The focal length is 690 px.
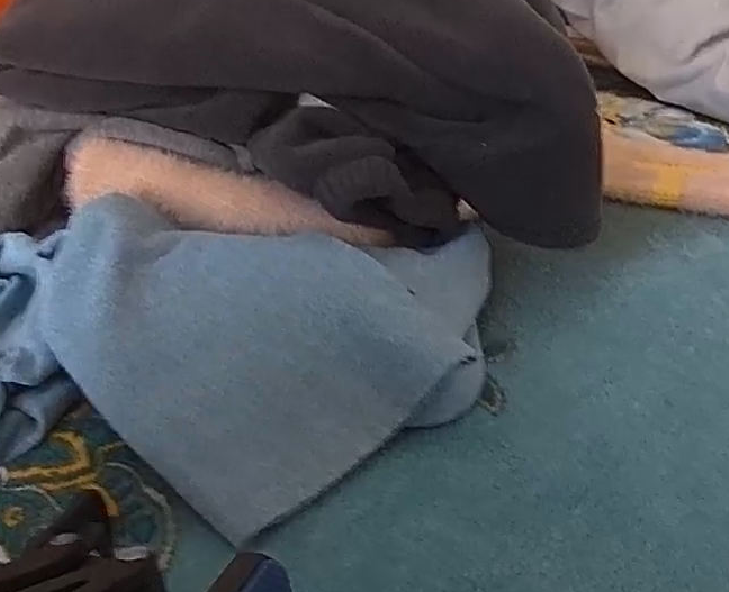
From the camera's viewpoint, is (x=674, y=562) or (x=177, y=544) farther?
(x=177, y=544)

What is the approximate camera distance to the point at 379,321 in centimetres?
21.8

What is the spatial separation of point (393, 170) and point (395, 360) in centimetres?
9.1

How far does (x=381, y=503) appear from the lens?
6.79 inches

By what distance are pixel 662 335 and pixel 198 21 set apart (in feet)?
0.743

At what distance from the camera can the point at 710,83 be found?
1.697ft

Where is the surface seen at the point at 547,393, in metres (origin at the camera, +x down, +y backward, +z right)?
(0.030, -0.205, 0.056)

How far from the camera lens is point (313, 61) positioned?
0.265 metres

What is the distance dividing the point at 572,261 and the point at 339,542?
0.177 m

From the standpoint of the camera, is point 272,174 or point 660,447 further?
point 272,174

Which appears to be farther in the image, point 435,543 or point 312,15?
point 312,15

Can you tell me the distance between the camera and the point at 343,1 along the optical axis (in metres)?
0.264

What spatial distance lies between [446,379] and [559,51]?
144 millimetres

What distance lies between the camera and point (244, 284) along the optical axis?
8.91 inches

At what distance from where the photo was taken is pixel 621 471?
6.76 inches

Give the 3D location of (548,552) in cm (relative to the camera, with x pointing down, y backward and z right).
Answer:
(6.1, -15.1, 4.2)

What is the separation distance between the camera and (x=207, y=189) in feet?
0.910
